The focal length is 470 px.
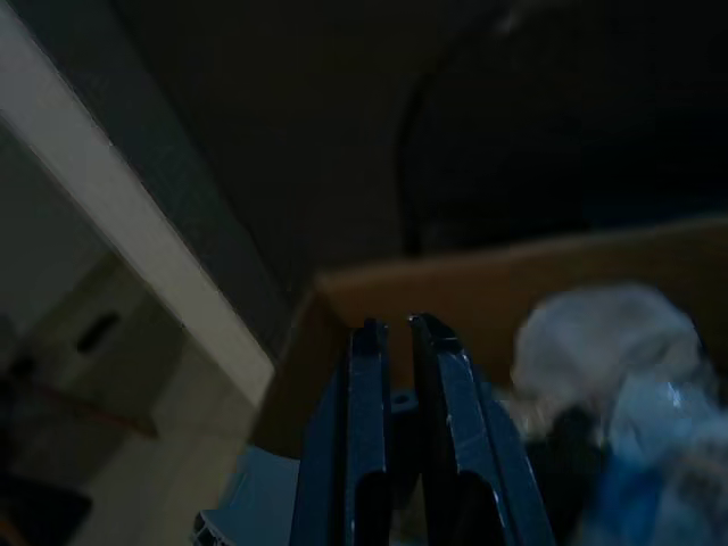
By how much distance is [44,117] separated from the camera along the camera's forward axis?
21.82 inches

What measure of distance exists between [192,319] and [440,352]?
81.3cm

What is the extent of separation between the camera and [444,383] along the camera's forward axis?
0.077 meters

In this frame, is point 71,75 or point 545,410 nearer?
point 545,410

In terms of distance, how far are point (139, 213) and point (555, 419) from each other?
23.21 inches

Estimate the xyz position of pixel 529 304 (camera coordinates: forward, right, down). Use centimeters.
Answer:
(41.9, 14.4, 3.0)

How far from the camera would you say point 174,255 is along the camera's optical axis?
0.715 meters

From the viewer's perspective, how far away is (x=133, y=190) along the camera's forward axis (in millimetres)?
622

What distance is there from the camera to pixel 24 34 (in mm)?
479

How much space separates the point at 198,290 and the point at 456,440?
757 millimetres

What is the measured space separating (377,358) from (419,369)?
0.010 m

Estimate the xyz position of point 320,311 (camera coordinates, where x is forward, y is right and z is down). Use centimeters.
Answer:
(44.3, -4.7, 3.8)

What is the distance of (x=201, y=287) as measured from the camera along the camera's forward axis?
0.757 m

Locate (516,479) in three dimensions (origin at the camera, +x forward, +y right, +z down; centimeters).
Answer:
(6.5, 2.1, 2.9)

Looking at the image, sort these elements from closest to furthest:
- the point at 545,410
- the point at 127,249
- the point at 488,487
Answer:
the point at 488,487 < the point at 545,410 < the point at 127,249

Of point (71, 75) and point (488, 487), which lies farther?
point (71, 75)

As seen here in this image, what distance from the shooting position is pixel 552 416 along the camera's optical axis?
353 millimetres

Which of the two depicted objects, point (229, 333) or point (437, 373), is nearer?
point (437, 373)

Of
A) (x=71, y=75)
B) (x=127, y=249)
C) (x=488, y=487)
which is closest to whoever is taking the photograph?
(x=488, y=487)

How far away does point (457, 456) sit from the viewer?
0.068m

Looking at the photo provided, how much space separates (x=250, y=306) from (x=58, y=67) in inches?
17.39

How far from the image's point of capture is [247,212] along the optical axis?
2.568 feet

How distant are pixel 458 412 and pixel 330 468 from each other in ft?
0.070
